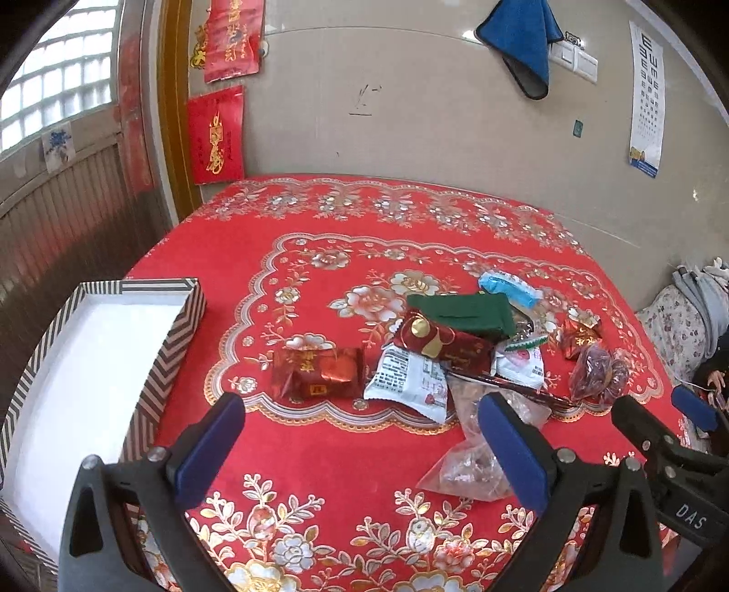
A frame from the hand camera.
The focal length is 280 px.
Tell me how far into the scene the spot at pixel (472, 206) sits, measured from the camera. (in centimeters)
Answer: It's about 54.1 centimeters away.
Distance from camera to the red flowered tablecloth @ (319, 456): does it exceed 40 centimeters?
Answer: No.
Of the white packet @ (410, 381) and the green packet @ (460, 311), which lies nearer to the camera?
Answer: The white packet is the nearer one.
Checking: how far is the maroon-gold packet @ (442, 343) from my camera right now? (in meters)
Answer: Somewhere near 0.212 meters.
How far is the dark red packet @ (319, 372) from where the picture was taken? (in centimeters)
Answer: Close to 19.9 centimeters.
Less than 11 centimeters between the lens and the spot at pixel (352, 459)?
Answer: No.
